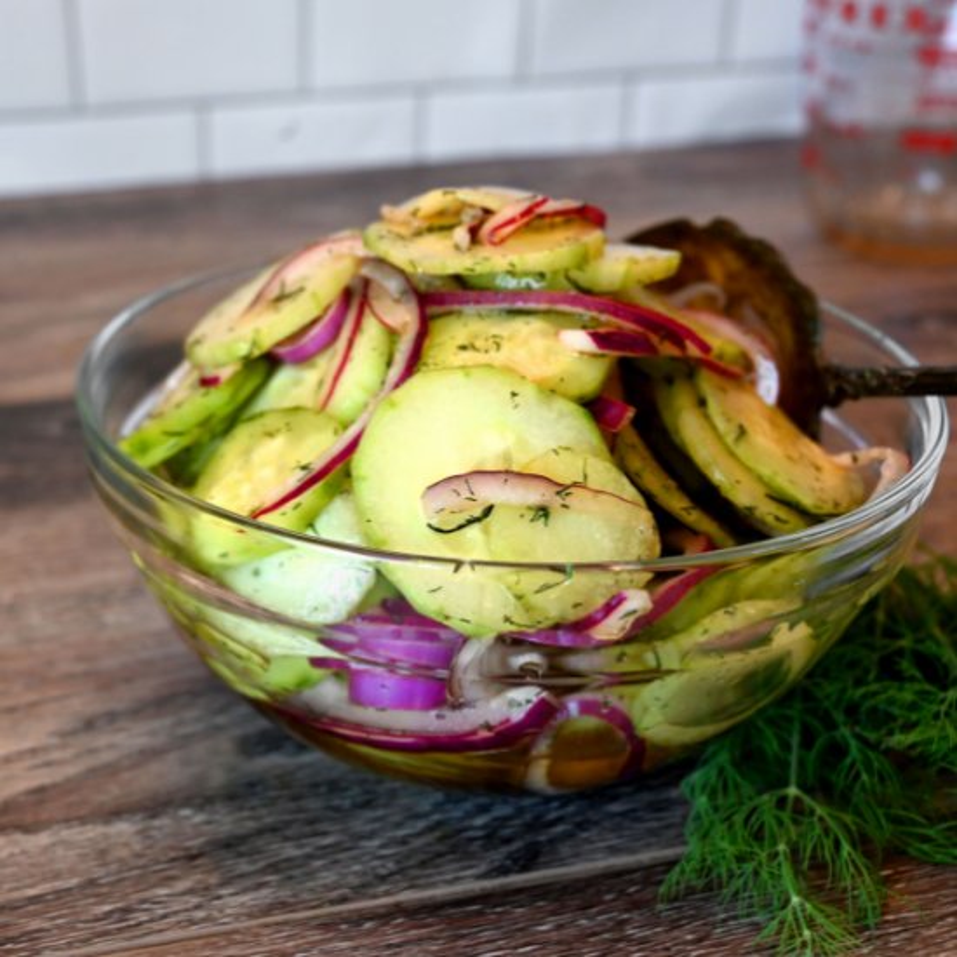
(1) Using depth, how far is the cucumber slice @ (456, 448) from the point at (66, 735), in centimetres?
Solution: 12.6 centimetres
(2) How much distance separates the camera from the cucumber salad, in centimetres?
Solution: 41.5 centimetres
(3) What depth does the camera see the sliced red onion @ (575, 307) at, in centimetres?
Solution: 45.7 centimetres
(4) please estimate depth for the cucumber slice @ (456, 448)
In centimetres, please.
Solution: 42.6 centimetres
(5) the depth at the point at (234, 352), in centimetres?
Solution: 46.9 centimetres
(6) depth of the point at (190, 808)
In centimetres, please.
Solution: 46.9 centimetres
